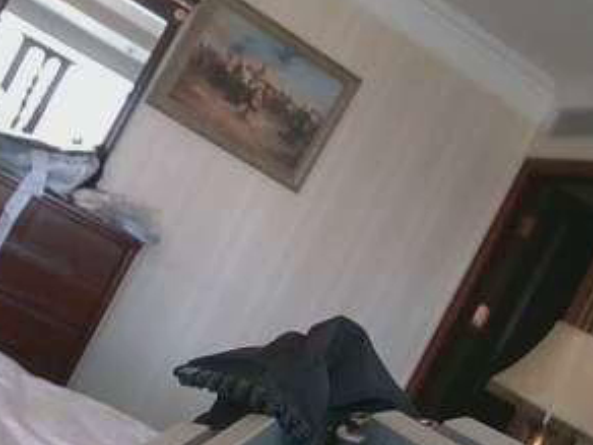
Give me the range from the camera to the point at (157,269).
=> 3572 millimeters
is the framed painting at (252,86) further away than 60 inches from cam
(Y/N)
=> Y
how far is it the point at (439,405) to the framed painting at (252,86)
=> 1755 millimeters
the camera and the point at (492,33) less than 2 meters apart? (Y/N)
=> N
